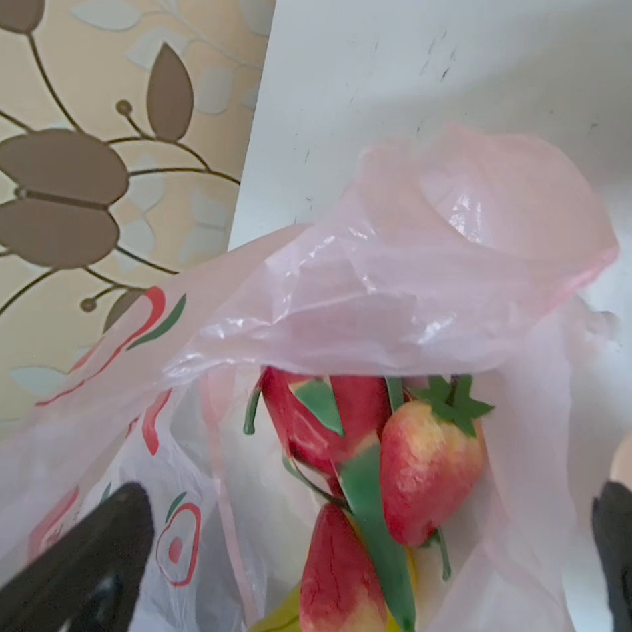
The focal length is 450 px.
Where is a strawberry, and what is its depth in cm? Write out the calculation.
Location: (434, 442)
Endpoints: (381, 454), (484, 466)
Size in the image = √((484 - 381)² + (466 - 454)²) = 104 px
Actual size ≈ 5.5 cm
Depth = focal length · actual size / size in the image = 450 · 5.5 / 104 = 23.8 cm
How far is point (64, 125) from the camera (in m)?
0.515
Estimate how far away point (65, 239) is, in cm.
53.8
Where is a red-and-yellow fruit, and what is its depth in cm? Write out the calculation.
Location: (340, 592)
Endpoints: (301, 583), (379, 583)
Size in the image = 379 - 301 = 78 px
Actual size ≈ 4.1 cm
Depth = focal length · actual size / size in the image = 450 · 4.1 / 78 = 23.7 cm
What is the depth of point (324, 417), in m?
0.263
